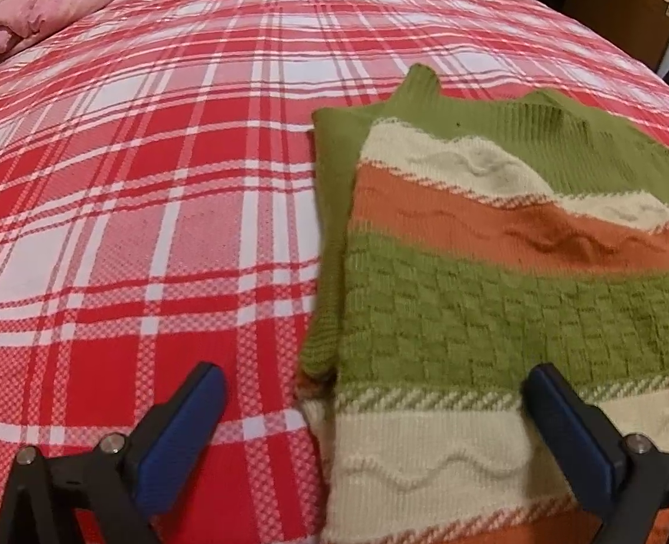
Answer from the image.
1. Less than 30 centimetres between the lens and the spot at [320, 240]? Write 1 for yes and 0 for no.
1
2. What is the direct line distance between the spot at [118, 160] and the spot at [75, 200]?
Around 3.7 centimetres
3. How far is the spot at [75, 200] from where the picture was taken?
Around 16.0 centimetres
